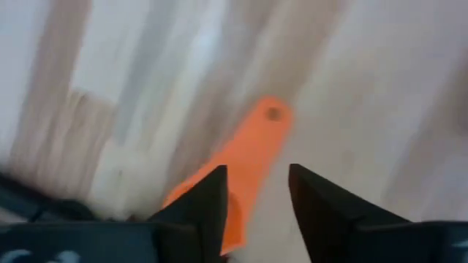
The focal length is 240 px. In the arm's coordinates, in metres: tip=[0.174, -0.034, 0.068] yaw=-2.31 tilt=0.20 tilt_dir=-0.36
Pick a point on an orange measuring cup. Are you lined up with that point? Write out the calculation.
Orange measuring cup: pixel (245, 164)
Going straight down, the gripper lands at: (257, 146)
Offset right in the image ≈ -0.008 m
Offset up in the image ≈ -0.013 m
Image right, in the arm's axes = (cos(yaw), sin(yaw)) = (cos(-2.31), sin(-2.31)) = (-0.674, -0.739)
Image up, in the arm's axes = (-sin(yaw), cos(yaw)) = (0.739, -0.674)
Move = offset right × image right + offset up × image up = -0.008 × (-0.674, -0.739) + (-0.013) × (0.739, -0.674) = (-0.004, 0.015) m
New position = tip + move = (0.174, -0.034) + (-0.004, 0.015) = (0.170, -0.019) m
Distance to move = √((-0.004)² + 0.015²) = 0.016 m
Lined up (within 0.02 m)? 0.016 < 0.02, so yes
